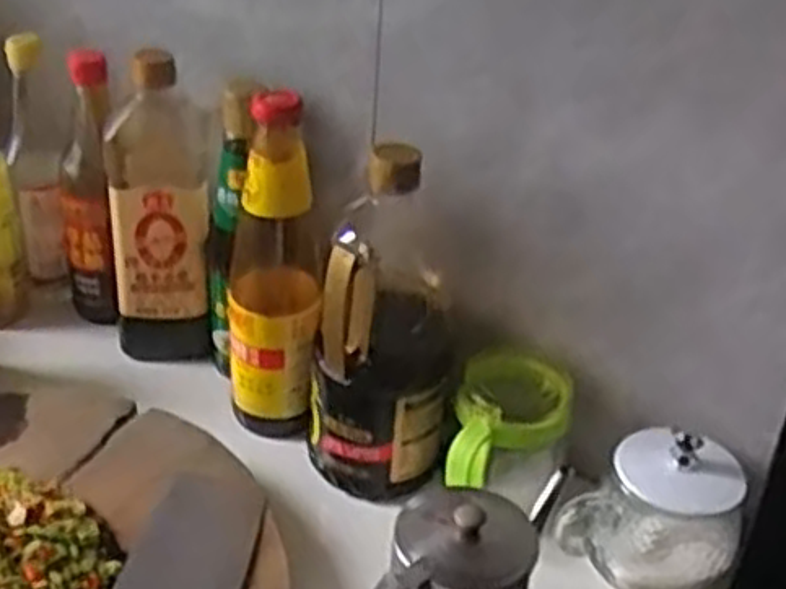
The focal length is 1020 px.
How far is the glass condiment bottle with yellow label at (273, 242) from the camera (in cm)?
75.5
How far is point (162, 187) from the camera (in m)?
0.819
